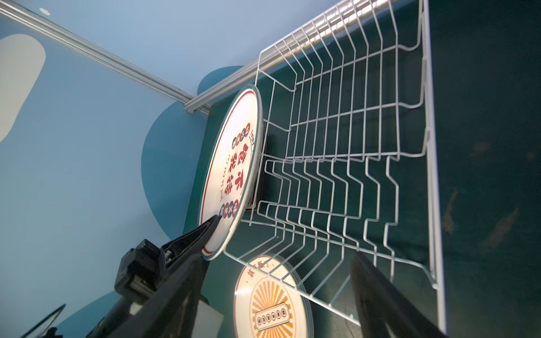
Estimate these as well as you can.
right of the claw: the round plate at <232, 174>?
no
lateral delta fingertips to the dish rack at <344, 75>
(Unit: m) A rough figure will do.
0.15 meters to the right
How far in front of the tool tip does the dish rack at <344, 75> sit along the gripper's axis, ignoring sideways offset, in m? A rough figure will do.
0.38 meters
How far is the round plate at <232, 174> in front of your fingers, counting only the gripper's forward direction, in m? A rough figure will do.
0.17 meters
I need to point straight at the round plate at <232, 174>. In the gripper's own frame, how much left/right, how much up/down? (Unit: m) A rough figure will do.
0.06 meters to the left / 0.05 meters down
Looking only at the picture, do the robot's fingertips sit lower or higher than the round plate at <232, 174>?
lower
